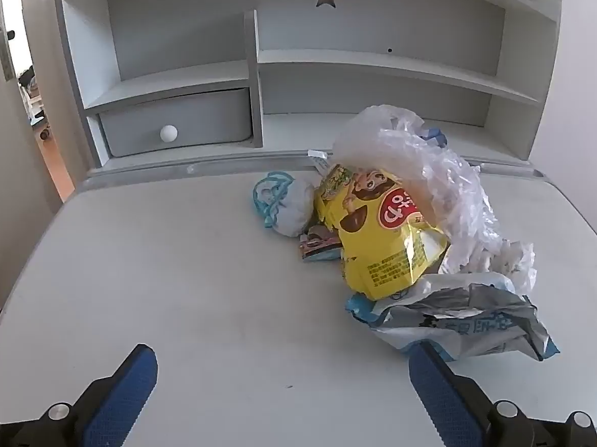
Looking at the trash seen at (282,198), how wide is it in centimeters?
5.1
